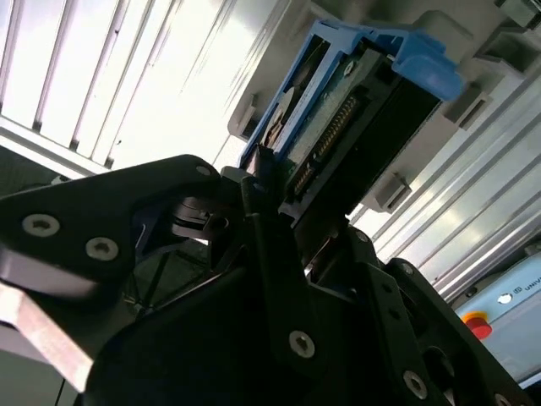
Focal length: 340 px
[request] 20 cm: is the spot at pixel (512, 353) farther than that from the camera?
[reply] Yes
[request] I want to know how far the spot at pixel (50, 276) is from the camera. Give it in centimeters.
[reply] Roughly 6.2 cm.
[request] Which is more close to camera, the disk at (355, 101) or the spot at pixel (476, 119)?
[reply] The disk at (355, 101) is the nearer one.
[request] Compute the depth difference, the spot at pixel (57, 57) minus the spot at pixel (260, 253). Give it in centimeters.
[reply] The spot at pixel (57, 57) is farther by 23.7 cm.
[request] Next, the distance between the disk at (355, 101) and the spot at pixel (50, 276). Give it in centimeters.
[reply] Approximately 9.5 cm.
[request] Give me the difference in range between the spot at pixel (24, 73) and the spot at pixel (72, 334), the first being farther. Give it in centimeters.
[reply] Roughly 26.8 cm farther from the camera.
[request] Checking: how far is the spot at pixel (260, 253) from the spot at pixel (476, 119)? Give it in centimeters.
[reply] Close to 35.3 cm.
